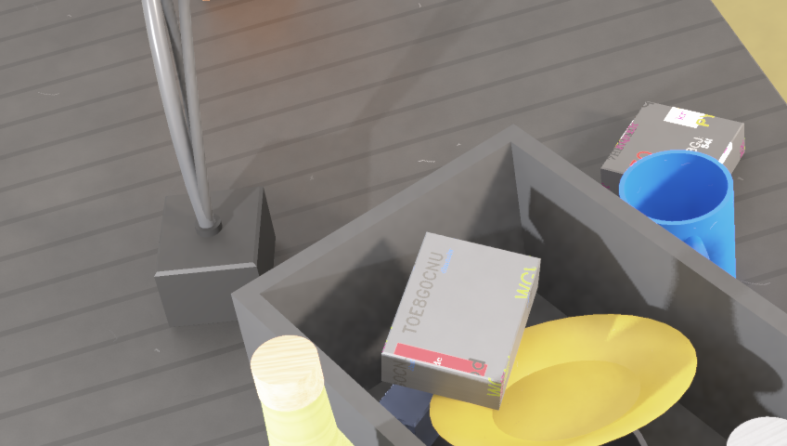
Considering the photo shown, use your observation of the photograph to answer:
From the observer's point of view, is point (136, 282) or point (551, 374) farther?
point (136, 282)

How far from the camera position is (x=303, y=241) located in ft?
4.111

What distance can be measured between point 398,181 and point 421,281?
252 mm

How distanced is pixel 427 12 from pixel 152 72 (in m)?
0.207

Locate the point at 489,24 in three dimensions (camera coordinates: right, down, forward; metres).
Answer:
(0.070, -0.144, 1.401)

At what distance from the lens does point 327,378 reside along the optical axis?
3.249 ft

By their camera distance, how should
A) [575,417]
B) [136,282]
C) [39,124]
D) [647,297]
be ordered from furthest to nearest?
[39,124], [136,282], [647,297], [575,417]

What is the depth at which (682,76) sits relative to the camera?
4.347ft

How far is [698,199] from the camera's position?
3.824 feet

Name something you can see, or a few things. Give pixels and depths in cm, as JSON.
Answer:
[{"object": "box", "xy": [460, 321], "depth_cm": 102.3}]

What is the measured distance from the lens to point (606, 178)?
4.039 ft

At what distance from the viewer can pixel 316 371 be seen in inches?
33.22

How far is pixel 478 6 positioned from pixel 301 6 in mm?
136

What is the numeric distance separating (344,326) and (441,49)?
0.345 m

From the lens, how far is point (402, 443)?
950mm

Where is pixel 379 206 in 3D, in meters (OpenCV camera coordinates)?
(-0.008, -0.009, 1.084)

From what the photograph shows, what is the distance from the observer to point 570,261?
3.690ft
